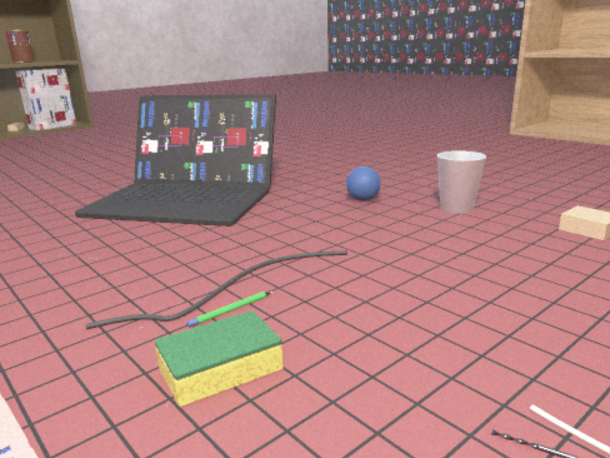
Q: camera to the cup @ (x=459, y=179) distance pls
A: ~869 millimeters
Q: Answer this for the image: point (x=206, y=184) closer to the camera than the pen @ (x=226, y=309)?
A: no
Q: Check which of point (x=455, y=172) and point (x=128, y=159) is farther from the camera.
A: point (x=128, y=159)
Q: Which is closer to where the photo was taken from, point (x=246, y=178) or point (x=278, y=139)?
A: point (x=246, y=178)
Q: Depth-wise, which is further back, point (x=380, y=143) or point (x=24, y=263)?
A: point (x=380, y=143)
Q: how far between point (x=24, y=263) and the pen @ (x=226, y=309)
A: ~369 millimeters
